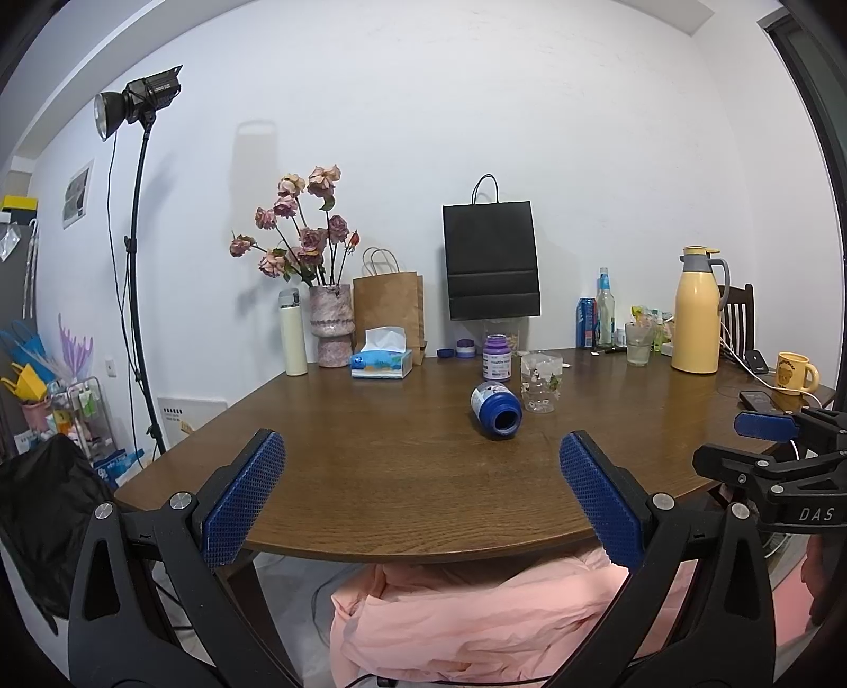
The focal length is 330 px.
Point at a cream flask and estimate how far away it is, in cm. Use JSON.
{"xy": [293, 334], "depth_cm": 83.2}
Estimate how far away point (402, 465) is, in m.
0.38
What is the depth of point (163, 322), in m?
1.02
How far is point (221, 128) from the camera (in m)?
0.90
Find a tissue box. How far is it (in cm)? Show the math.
Pixel: (381, 361)
Edge pixels: (357, 352), (412, 352)
Apparent size = 412 - 357 = 55 px
True size ≈ 13.7 cm
Depth = focal length · true size / apparent size = 330 · 13.7 / 55 = 82.2 cm
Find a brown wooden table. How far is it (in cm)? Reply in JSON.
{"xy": [370, 466], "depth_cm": 38.4}
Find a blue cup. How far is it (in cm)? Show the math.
Pixel: (497, 410)
Edge pixels: (476, 420), (518, 398)
Apparent size = √((518 - 476)² + (420 - 398)²) = 47 px
True size ≈ 6.5 cm
Depth = focal length · true size / apparent size = 330 · 6.5 / 47 = 45.6 cm
